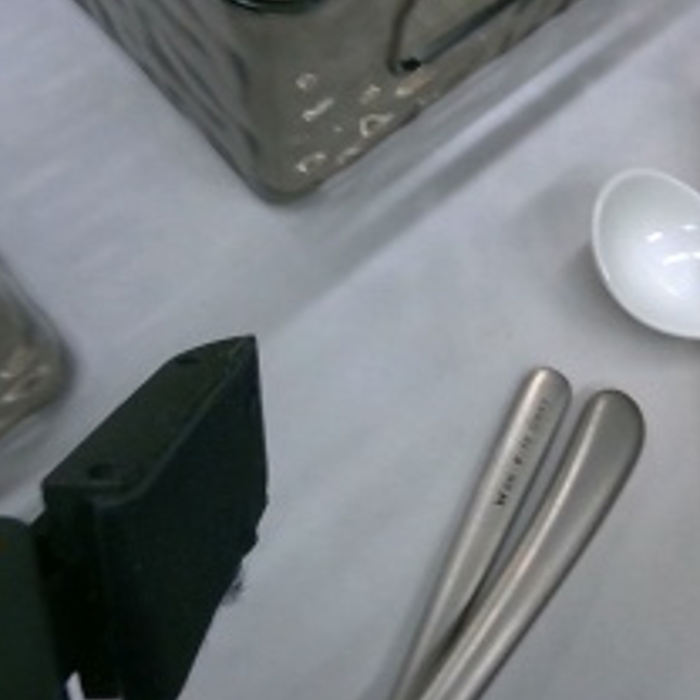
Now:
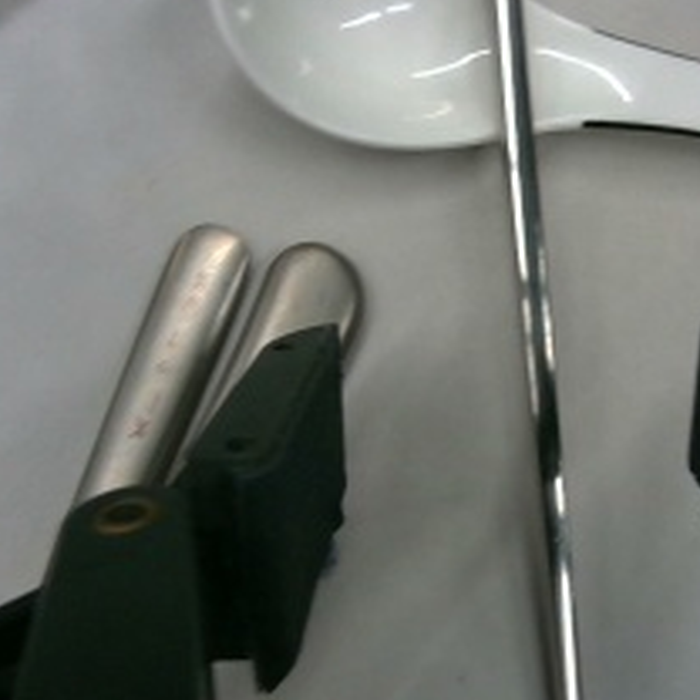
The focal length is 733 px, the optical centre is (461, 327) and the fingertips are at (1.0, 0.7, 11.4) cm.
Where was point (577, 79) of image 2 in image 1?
out of view
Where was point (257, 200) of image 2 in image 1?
[578, 355]
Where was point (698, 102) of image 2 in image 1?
out of view
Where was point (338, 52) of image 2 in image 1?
[648, 270]
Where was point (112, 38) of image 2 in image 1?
[489, 234]
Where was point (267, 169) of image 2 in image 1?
[584, 336]
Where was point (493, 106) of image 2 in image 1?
out of view
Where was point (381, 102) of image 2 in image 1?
[670, 305]
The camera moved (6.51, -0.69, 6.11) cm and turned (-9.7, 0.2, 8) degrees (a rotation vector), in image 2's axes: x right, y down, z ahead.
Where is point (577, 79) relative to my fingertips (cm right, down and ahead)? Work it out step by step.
In image 1: out of view, so can't triangulate
Estimated depth ≈ 13.2 cm
Right of the camera = (x − centre x) × depth / focal length = (577 − 461) × 13.2 / 733 = 2.1 cm
Down from the camera = (y − centre y) × depth / focal length = (79 − 327) × 13.2 / 733 = -4.5 cm
From the fingertips = (right, down, depth) − fingertips = (2.1, -4.5, 13.2) − (1.0, 0.7, 11.4) = (1.1, -5.2, 1.8) cm
Between the fingers? no
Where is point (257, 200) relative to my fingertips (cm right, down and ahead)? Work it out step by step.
In image 1: (578, 355)
Lens distortion: small
With the camera's turn undone = (578, 355) rotated by (9.7, -0.2, -8) degrees = (571, 214)
Shift in x = 571 − 257 = 314 px
Pixels from centre = 571 − 461 = 110 px
Depth = (focal length × move right − pixels from centre × move ahead) / shift = (733 × 6.51 − 110 × 6.11) / 314 = (4771.83 − 672.1) / 314 = 4099.73 / 314 = 13.1 cm
Right of the camera = (x − centre x) × depth / focal length = (257 − 461) × 13.1 / 733 = -3.6 cm
Down from the camera = (y − centre y) × depth / focal length = (200 − 327) × 13.1 / 733 = -2.3 cm
From the fingertips = (right, down, depth) − fingertips = (-3.6, -2.3, 13.1) − (1.0, 0.7, 11.4) = (-4.6, -3.0, 1.7) cm
Between the fingers? no
